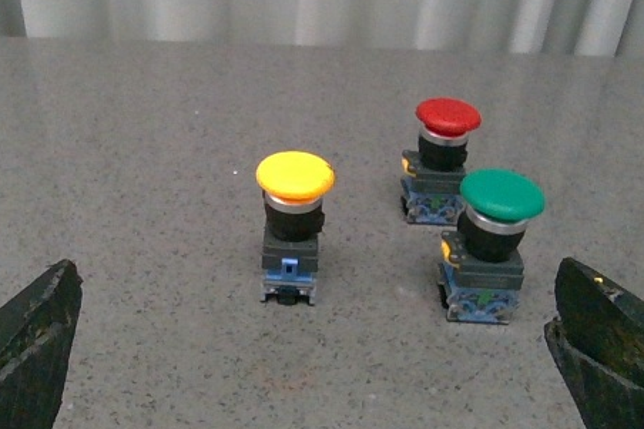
Q1. Does reaching the green button at (500, 194) mean moving the hand left or right? Tell me briefly.
A1. Right.

Q2. Can you see if the red button at (446, 116) is left of the fingertips?
A2. Nope.

Q3. What's the fingertip-to-target distance if the target is the yellow button at (291, 176)? A rough figure will do. Answer in a sentence.
A3. Distance is 7 inches.

Q4. Along the approach direction, how far must the gripper still advance to reach the green button at (500, 194)? A rough figure will do. Tell me briefly.
A4. About 6 inches, forward only.

Q5. Is the red button at (446, 116) beyond where the jaws end up after a 4.8 inches advance along their pointing direction?
A5. Yep.

